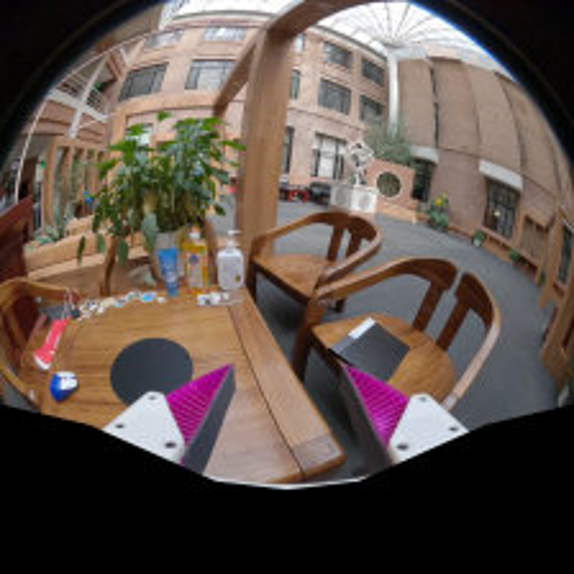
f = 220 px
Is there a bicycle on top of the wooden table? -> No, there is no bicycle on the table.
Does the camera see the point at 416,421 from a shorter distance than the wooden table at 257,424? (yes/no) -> Yes.
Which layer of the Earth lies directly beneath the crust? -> The mantle
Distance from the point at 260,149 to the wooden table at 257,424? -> About 1727 mm.
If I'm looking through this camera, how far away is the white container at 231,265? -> About 703 mm.
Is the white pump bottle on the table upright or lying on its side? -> The white pump bottle is standing upright.
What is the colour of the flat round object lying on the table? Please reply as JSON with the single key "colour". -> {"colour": "black"}
